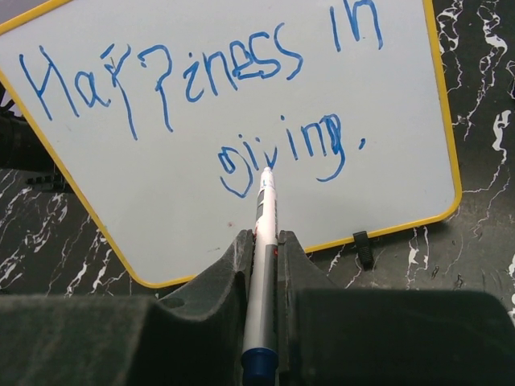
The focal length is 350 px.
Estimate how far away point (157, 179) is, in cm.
32.0
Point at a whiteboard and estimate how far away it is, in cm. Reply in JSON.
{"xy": [177, 94], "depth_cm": 28.0}
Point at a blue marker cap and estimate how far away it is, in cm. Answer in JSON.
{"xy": [260, 358], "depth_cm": 8.3}
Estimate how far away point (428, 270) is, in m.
0.329
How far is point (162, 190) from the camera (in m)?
0.325
